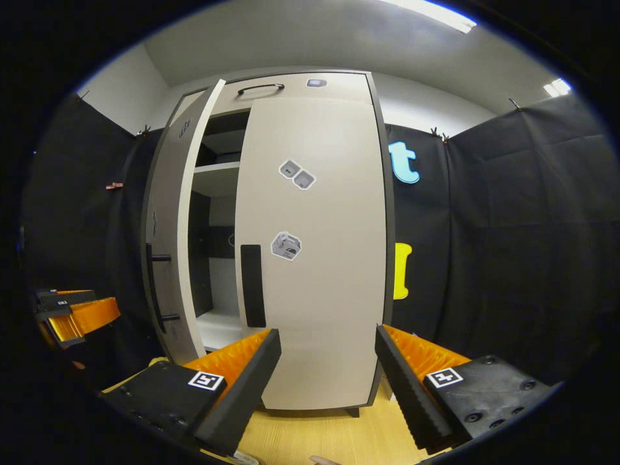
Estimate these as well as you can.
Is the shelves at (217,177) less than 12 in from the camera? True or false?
false
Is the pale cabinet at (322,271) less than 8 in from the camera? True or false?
false
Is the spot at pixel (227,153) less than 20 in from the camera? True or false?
false
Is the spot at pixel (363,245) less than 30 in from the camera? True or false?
true
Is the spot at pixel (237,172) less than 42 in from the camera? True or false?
true
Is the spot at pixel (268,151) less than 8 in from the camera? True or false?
false
